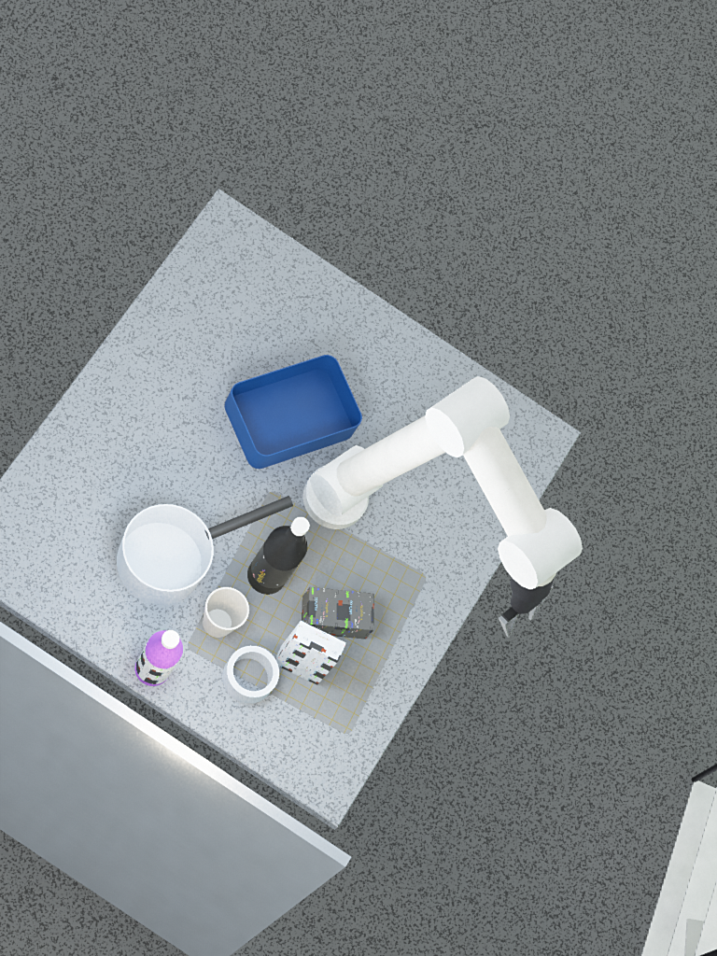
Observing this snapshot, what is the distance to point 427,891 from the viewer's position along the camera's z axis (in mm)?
5040

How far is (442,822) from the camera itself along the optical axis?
5.10m

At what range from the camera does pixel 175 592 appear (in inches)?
162.76

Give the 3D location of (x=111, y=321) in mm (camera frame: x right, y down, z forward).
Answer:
(-587, -372, 5328)

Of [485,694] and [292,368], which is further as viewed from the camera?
[485,694]

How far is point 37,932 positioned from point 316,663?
1.11 m

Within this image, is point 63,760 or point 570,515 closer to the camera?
point 63,760

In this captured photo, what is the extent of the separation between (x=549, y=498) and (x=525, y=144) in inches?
38.14

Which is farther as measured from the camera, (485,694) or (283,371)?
(485,694)

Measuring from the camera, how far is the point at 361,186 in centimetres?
562.1

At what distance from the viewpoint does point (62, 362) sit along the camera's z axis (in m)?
5.26

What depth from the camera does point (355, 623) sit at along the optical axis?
4.22 meters

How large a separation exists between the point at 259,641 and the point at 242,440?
1.310 feet

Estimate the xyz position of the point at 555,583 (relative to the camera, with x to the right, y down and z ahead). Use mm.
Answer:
(474, 252, 5378)

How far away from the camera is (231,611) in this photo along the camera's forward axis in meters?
4.22

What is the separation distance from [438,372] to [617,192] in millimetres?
1475

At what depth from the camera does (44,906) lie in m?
4.82
